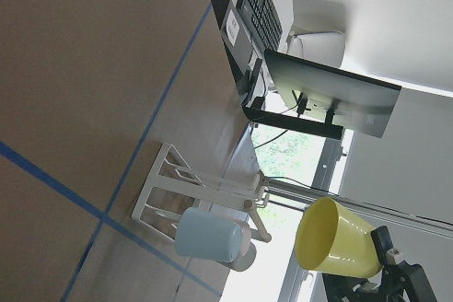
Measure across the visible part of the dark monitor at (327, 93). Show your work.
Physical size ≈ 31.5 cm
Opposite edges: (272, 78), (391, 112)
Size in pixels = √((391 - 272)² + (112 - 78)²) = 124 px
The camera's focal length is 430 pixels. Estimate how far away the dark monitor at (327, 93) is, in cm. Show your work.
Distance from the camera = focal length · physical size / size in pixels = 430 · 31.5 / 124 = 109.2 cm
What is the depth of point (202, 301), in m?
1.110
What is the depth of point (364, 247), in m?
0.477
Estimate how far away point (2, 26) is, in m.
0.360
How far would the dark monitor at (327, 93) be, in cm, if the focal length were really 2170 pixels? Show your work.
Distance from the camera = focal length · physical size / size in pixels = 2170 · 31.5 / 124 = 551.2 cm
